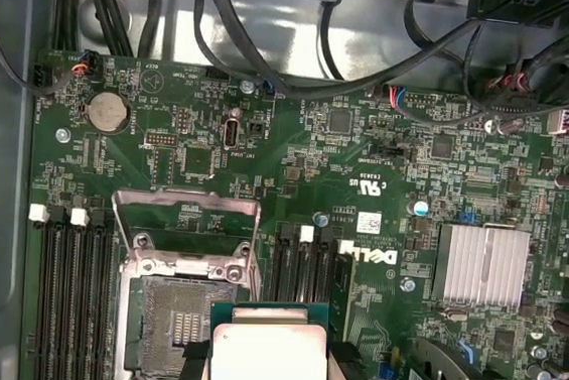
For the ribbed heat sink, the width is 5 centimeters.
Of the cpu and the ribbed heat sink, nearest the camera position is the cpu.
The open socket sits 22 centimeters from the camera.
